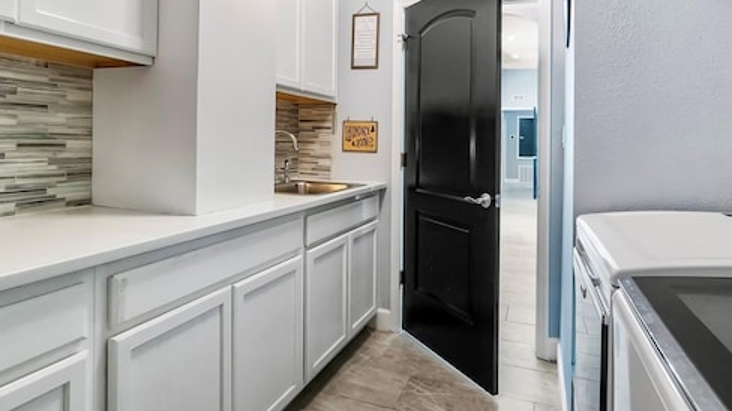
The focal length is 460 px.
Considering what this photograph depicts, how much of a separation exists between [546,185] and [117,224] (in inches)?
83.6

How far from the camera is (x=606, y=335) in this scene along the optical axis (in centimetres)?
88

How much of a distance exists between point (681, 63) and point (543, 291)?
1.50 m

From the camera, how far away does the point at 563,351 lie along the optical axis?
213 cm

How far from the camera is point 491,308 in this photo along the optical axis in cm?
217

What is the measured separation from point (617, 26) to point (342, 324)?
179 centimetres

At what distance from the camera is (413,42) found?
106 inches

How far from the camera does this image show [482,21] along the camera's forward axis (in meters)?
2.13

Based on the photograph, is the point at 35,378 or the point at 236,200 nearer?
the point at 35,378

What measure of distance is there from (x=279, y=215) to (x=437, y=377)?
1.26 meters

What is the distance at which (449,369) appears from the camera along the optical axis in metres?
2.44

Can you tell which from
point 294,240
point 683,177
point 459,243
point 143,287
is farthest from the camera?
point 459,243

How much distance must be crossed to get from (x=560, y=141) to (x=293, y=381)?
5.97 ft

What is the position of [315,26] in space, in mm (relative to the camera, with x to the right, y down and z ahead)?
(-300, -1067, 2656)

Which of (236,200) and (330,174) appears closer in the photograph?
(236,200)

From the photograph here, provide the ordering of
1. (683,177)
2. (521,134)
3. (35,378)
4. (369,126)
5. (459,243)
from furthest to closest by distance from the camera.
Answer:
(521,134), (369,126), (459,243), (683,177), (35,378)

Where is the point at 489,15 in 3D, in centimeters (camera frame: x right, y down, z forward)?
(57, -88, 208)

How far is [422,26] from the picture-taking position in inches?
102

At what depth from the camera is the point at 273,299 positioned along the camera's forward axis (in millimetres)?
1738

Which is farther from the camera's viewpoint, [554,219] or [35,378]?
[554,219]

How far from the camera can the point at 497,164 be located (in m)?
2.10

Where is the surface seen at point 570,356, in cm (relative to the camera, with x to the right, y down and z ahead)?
(75, 55, 173)

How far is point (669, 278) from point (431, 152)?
1.81 meters
